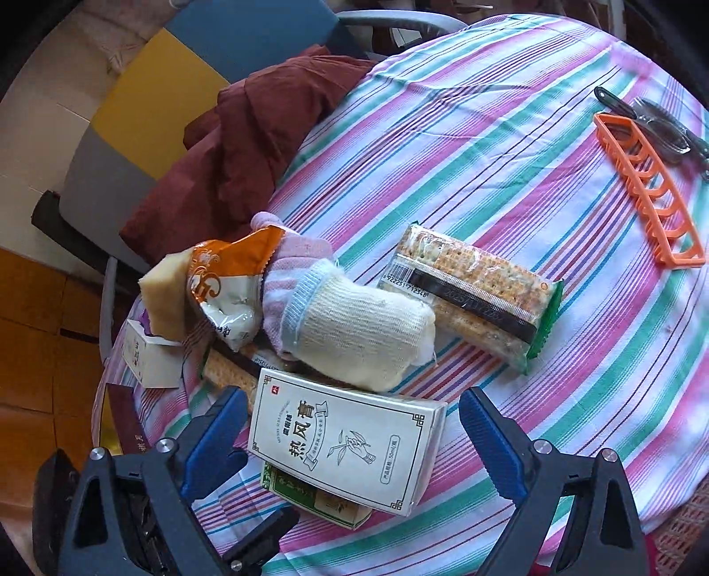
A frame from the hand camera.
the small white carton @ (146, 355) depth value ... 22 centimetres
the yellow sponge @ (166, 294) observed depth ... 18 centimetres
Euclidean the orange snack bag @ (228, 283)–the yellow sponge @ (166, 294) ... 6 centimetres
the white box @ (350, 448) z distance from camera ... 10 centimetres
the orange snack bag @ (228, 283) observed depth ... 17 centimetres
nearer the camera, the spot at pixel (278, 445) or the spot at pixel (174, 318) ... The spot at pixel (278, 445)
